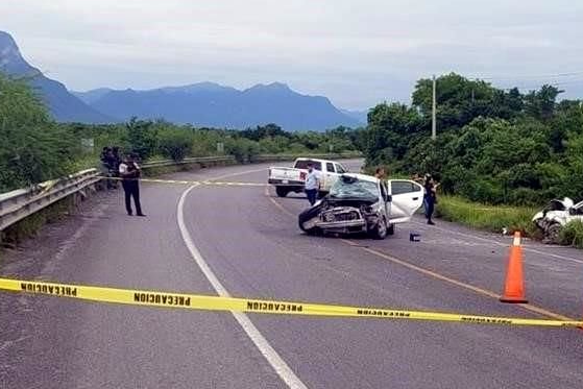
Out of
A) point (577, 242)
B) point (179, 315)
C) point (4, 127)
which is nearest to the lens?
point (179, 315)

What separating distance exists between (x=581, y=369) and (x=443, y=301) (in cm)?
425

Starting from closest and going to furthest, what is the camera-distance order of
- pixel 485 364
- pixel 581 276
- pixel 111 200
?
pixel 485 364 < pixel 581 276 < pixel 111 200

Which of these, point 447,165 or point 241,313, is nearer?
point 241,313

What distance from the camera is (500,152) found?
177 ft

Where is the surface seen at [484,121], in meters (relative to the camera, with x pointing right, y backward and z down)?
(11.86, -61.78, -4.49)

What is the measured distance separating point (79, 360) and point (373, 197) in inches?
604

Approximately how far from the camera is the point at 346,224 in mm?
22784

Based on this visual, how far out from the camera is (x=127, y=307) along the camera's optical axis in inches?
444

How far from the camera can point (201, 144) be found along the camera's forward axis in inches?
2815

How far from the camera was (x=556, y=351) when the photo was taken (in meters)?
9.31

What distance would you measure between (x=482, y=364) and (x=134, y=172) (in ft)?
63.6

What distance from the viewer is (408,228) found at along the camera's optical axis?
29.0m

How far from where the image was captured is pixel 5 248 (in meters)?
17.6

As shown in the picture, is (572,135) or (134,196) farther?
(572,135)

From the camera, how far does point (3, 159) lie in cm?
2060

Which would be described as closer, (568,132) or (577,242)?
(577,242)

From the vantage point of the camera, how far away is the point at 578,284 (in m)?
15.6

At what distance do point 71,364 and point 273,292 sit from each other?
183 inches

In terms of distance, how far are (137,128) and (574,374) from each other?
196 feet

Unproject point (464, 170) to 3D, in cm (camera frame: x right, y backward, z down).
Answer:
(967, -5614, -134)

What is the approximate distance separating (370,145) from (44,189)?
54.8 meters

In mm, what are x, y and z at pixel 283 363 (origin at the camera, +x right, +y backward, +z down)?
(-70, -8446, 1417)
